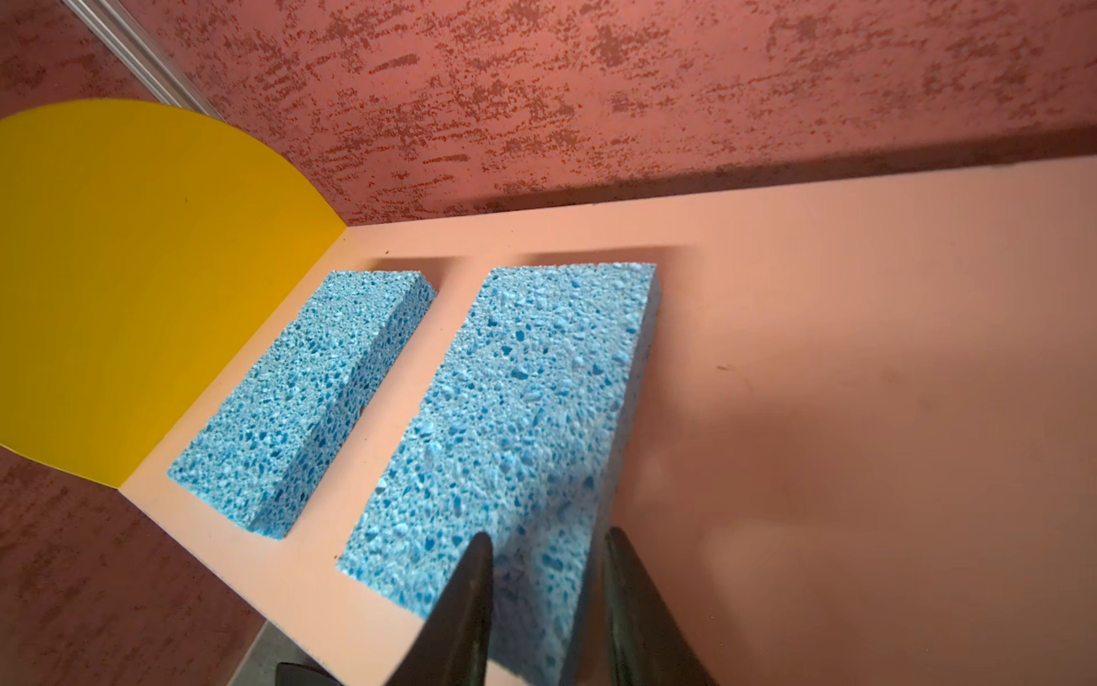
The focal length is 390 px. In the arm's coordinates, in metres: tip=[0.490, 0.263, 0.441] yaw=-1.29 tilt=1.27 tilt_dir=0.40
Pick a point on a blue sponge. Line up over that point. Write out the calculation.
Blue sponge: at (253, 465)
Where the gripper would land: (539, 555)
Gap right in the picture ≈ -0.121 m
Gap up in the picture ≈ 0.044 m
Picture right, in the arm's axes = (cos(yaw), sin(yaw)) = (cos(-1.29), sin(-1.29)) = (0.277, -0.961)
Picture up, in the arm's axes = (-sin(yaw), cos(yaw)) = (0.961, 0.277)
Move = gap right · picture right + gap up · picture up = -0.121 · (0.277, -0.961) + 0.044 · (0.961, 0.277) = (0.009, 0.128) m
Goal = tip + move = (0.490, 0.263) + (0.009, 0.128) = (0.499, 0.391) m
Distance to move = √(0.009² + 0.128²) = 0.128 m
Lined up to begin with (within 0.02 m)? 0.128 ≥ 0.02, so no
